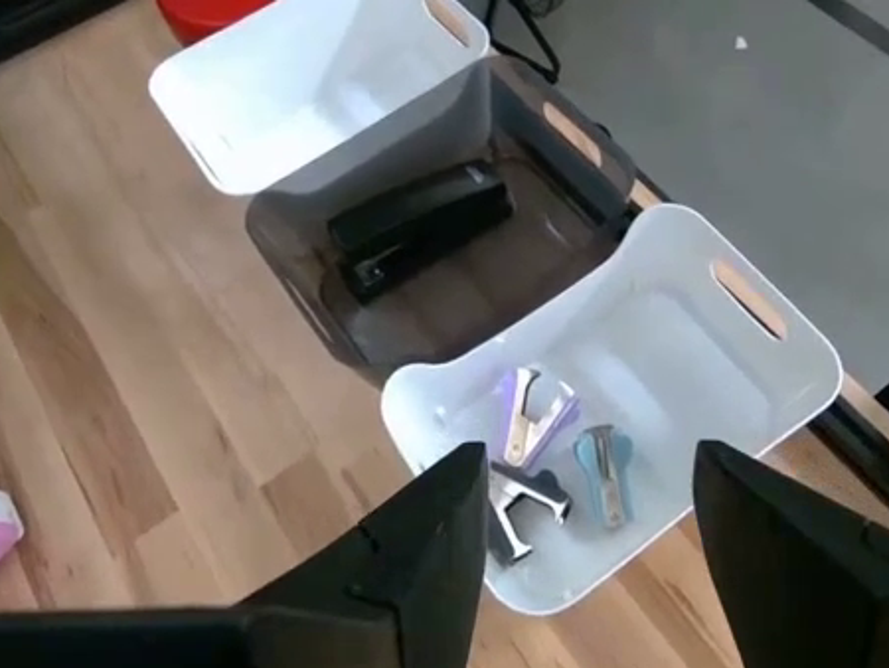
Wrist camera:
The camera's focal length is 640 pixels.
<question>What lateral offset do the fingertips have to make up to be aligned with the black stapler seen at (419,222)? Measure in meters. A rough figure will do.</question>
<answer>Left by 0.09 meters</answer>
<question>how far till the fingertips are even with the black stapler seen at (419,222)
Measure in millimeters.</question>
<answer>About 306 millimeters</answer>
